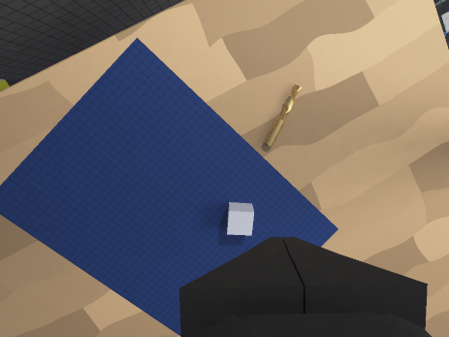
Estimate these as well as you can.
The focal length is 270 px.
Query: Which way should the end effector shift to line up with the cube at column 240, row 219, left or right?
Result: Left.
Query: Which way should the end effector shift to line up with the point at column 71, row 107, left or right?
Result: Left.
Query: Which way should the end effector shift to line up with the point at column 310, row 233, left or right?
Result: Right.
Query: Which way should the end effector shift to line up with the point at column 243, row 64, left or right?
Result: Left.
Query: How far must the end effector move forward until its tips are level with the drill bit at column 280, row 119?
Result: 20.9cm.
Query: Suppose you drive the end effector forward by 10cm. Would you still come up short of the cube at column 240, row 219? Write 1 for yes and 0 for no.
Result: 1
